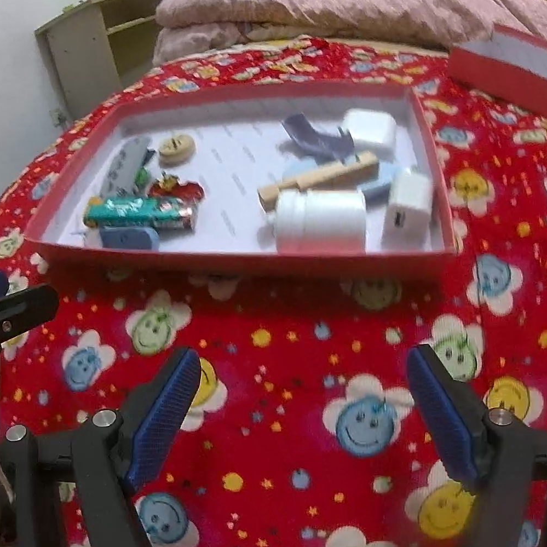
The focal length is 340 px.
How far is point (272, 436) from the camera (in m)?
0.138
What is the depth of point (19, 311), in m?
0.109
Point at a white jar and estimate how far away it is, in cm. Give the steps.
Location: (311, 222)
Endpoints: (274, 221), (365, 222)
Apparent span = √((365 − 274)² + (222 − 221)²) = 91 px
True span ≈ 4.3 cm
Distance = focal length × true span ÷ apparent span = 340 × 4.3 ÷ 91 = 16.1 cm
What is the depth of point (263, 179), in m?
0.229
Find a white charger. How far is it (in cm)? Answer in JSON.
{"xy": [373, 128], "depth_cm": 22.3}
